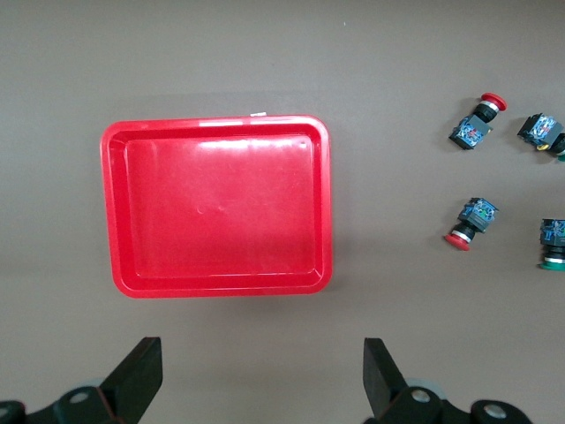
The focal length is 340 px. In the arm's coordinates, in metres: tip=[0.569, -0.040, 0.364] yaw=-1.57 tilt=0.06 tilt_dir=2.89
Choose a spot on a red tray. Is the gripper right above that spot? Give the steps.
Red tray: pixel (116, 211)
Where the gripper would land: (282, 221)
Error right in the image: about -0.244 m
Error up in the image: about 0.022 m
Image right, in the arm's axes = (cos(yaw), sin(yaw)) = (cos(-1.57), sin(-1.57)) = (0.001, -1.000)
Image up, in the arm's axes = (-sin(yaw), cos(yaw)) = (1.000, 0.001)
Move = error right * image right + error up * image up = -0.244 * (0.001, -1.000) + 0.022 * (1.000, 0.001) = (0.022, 0.244) m
Goal = tip + move = (0.569, -0.040) + (0.022, 0.244) = (0.591, 0.204) m
Distance to move = sqrt(0.022^2 + 0.244^2) = 0.245 m
Lined up (within 0.02 m)? 0.245 >= 0.02, so no
